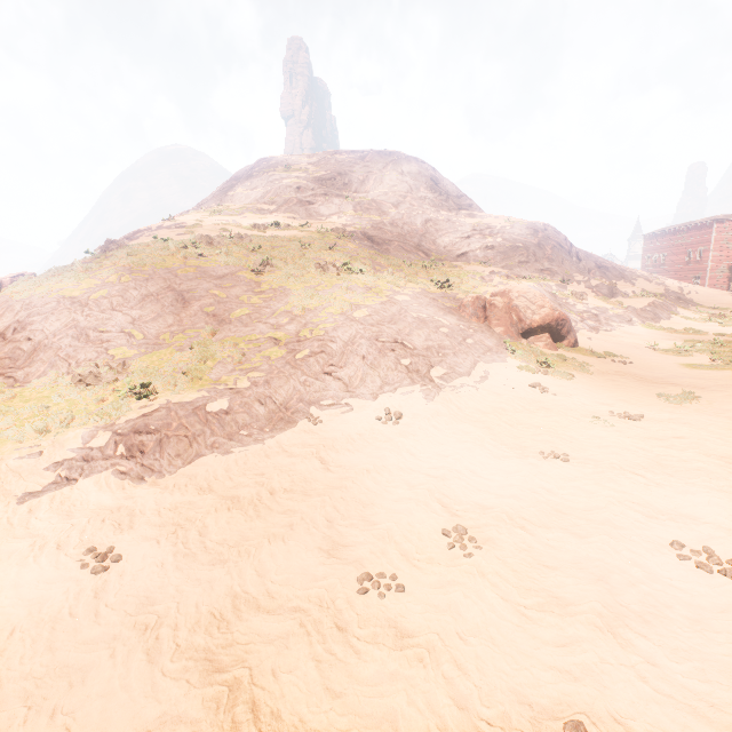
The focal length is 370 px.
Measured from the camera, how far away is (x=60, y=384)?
9.38 metres

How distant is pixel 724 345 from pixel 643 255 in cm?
6372

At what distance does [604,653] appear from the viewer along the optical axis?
3725mm

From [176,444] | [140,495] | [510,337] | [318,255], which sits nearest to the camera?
[140,495]

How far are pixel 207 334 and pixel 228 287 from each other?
10.6 ft

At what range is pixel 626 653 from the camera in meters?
3.70

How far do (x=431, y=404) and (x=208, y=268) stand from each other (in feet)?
34.7

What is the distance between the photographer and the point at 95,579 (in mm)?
4879

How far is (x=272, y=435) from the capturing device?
8961mm

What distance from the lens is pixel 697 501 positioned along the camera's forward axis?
241 inches

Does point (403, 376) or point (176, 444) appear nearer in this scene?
point (176, 444)

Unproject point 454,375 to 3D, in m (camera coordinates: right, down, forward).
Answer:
(2.92, 0.32, 12.05)

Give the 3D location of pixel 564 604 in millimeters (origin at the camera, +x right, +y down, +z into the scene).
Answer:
(2342, 2815, 4320)

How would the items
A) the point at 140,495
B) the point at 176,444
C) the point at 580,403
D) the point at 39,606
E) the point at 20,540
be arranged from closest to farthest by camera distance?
the point at 39,606 < the point at 20,540 < the point at 140,495 < the point at 176,444 < the point at 580,403

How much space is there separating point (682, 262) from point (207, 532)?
77663mm

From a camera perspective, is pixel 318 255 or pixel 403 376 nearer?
pixel 403 376

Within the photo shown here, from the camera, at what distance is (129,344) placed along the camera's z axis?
10.8 metres

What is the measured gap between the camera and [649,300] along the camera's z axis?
29781mm

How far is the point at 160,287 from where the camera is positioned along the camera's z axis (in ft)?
42.3

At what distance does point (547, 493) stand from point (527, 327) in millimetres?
10857

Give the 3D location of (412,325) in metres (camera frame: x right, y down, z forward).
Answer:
(1.74, -1.52, 13.73)

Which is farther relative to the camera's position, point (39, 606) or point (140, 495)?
point (140, 495)

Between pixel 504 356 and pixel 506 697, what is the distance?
39.4ft
